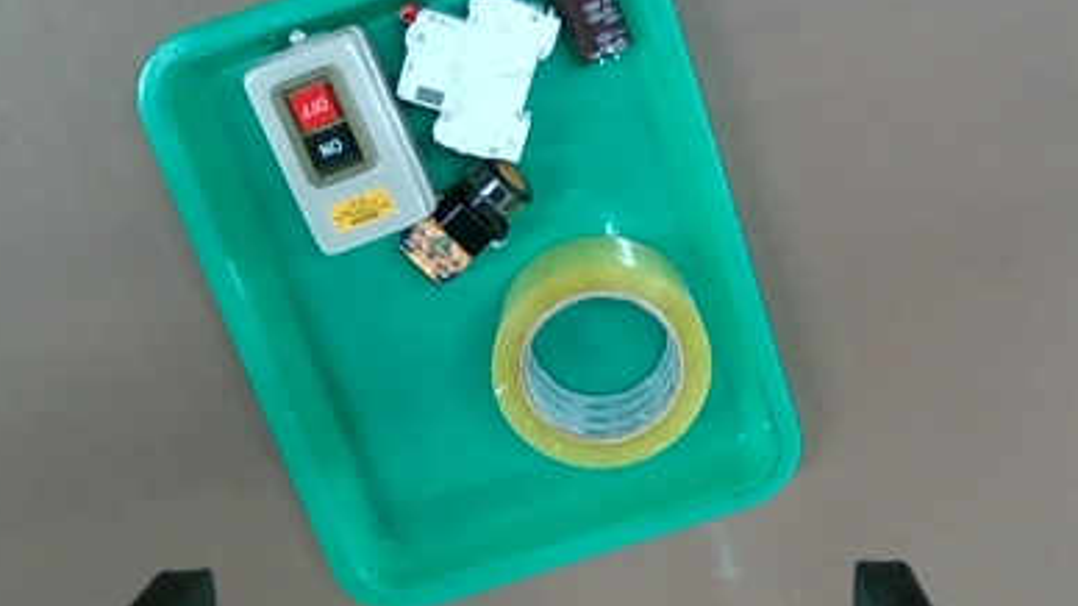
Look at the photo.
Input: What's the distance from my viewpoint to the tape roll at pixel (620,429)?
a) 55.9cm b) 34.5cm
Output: a) 55.9cm
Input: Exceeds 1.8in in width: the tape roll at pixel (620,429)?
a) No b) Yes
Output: b) Yes
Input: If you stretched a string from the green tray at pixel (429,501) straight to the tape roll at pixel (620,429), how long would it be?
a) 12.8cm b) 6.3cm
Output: a) 12.8cm
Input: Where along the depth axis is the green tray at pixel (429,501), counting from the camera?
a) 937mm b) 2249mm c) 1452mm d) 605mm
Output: d) 605mm
